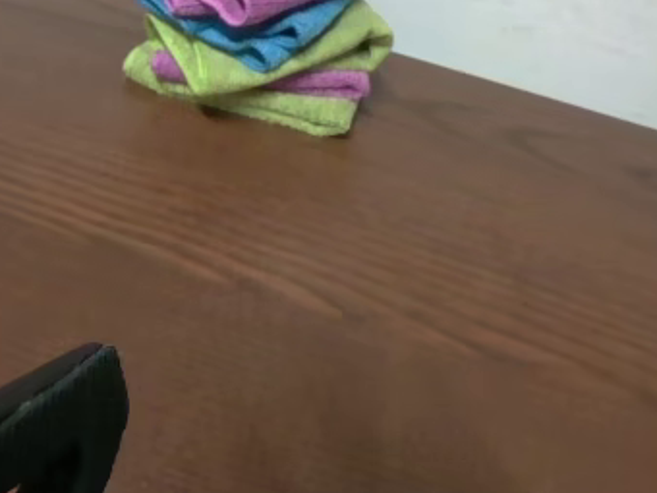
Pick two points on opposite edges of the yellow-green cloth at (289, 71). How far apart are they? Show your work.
Physical size ≈ 17.3 cm
Endpoints: (141, 83), (380, 64)
Size in the image = √((380 − 141)² + (83 − 64)²) = 240 px
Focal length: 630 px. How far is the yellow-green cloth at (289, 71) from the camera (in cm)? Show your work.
Distance from the camera = focal length × physical size ÷ size in the image = 630 × 17.3 ÷ 240 = 45.4 cm
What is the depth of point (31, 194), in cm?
34.2
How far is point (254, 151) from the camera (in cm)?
42.5
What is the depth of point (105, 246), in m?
0.324
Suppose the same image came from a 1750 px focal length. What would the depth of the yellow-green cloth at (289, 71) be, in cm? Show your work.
Distance from the camera = focal length × physical size ÷ size in the image = 1750 × 17.3 ÷ 240 = 126.1 cm
